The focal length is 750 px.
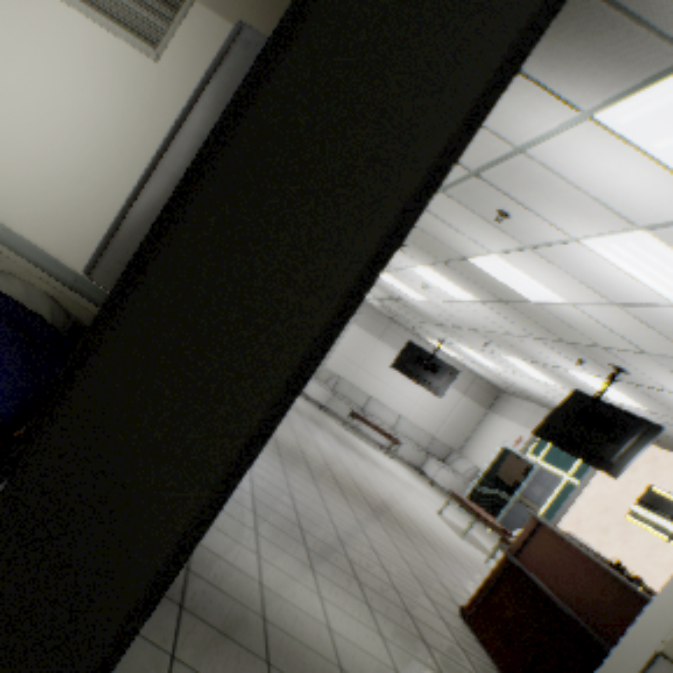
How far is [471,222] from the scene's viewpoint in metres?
8.02

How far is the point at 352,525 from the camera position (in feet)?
27.1

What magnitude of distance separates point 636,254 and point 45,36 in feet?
15.0

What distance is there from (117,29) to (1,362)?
2.15 metres

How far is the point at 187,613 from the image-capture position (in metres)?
3.42

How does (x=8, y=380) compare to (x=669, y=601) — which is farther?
(x=669, y=601)

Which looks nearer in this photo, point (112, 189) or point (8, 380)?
point (8, 380)

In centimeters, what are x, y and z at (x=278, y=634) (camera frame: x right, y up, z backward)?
(-33, -160, -393)

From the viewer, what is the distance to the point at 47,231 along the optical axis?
4029 mm

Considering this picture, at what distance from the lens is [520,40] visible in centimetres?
81

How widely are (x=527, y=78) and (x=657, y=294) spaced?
299 cm

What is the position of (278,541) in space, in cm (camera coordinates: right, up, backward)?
(-47, -158, -566)

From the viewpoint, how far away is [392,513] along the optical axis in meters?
11.1

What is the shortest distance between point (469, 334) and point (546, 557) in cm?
924

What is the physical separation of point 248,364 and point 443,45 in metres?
0.38

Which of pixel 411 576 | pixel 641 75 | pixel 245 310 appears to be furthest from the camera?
pixel 411 576

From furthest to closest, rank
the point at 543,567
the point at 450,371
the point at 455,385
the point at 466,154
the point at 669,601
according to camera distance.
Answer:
the point at 455,385 > the point at 450,371 > the point at 543,567 > the point at 466,154 > the point at 669,601

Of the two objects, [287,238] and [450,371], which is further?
[450,371]

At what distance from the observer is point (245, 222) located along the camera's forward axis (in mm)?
784

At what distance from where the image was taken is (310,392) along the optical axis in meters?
21.9

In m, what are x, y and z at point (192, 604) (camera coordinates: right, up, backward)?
(-0.72, -1.33, -3.55)

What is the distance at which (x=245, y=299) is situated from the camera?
0.79 m

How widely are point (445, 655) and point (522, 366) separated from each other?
10.4 m
